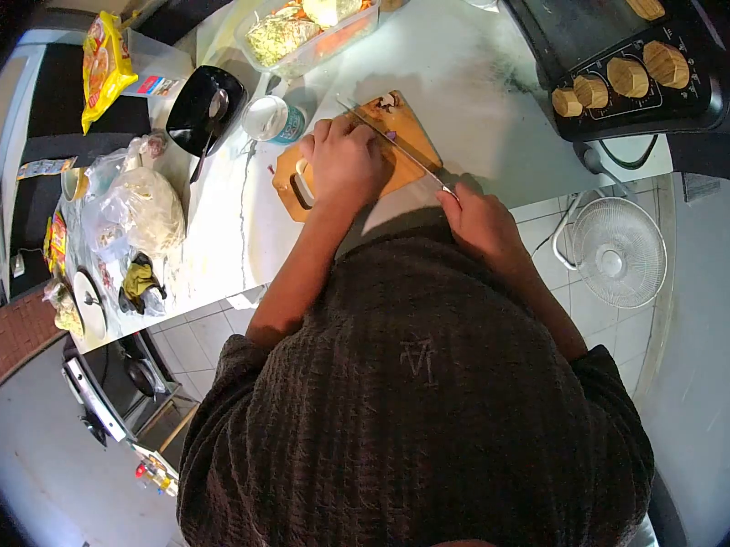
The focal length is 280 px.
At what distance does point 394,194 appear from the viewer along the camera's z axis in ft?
1.331

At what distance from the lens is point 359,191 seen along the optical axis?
12.19 inches

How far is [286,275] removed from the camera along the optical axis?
33.3cm

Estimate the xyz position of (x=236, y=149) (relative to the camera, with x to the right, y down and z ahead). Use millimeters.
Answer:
(-219, -211, 405)

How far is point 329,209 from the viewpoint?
30.9cm

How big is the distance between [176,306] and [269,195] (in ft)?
1.185

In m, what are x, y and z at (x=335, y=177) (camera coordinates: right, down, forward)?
(-0.033, -0.106, 0.298)

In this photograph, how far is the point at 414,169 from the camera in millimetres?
371

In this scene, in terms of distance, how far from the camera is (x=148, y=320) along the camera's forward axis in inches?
22.49

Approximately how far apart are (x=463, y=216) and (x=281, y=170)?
275 millimetres

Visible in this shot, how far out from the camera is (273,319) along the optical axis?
0.327 meters

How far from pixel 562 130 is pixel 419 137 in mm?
240

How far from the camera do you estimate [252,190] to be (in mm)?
426

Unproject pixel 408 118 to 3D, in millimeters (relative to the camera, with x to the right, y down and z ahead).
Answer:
(60, -218, 349)

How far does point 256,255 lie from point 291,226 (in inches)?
3.56

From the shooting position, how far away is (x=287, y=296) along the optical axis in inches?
12.93
